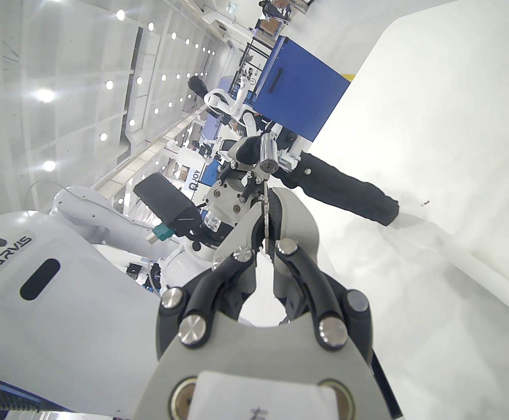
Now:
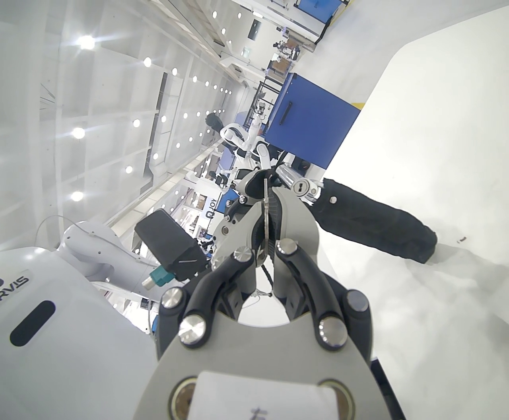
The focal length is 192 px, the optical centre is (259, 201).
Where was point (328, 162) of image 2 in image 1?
[315, 134]
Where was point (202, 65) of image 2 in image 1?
[182, 20]
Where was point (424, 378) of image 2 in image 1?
[388, 319]
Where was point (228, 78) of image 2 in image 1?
[212, 36]
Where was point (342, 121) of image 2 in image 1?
[332, 92]
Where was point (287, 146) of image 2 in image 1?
[275, 116]
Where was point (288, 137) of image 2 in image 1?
[277, 107]
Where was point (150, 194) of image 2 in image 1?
[129, 164]
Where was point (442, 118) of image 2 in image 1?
[424, 97]
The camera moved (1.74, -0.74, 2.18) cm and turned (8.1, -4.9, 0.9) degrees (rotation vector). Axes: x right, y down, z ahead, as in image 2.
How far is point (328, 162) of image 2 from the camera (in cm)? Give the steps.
Match in image 1: (315, 134)
Lens distortion: small
Corrected for the turn = (315, 134) rotated by (-8.1, 4.9, -0.9) degrees = (330, 161)
Parallax in x = 330 - 328 = 2 px, too small to triangulate
Estimated depth: about 125.9 cm
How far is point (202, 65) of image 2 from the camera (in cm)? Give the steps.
Match in image 1: (182, 20)
Lens distortion: too large to triangulate
Estimated depth: about 571.1 cm
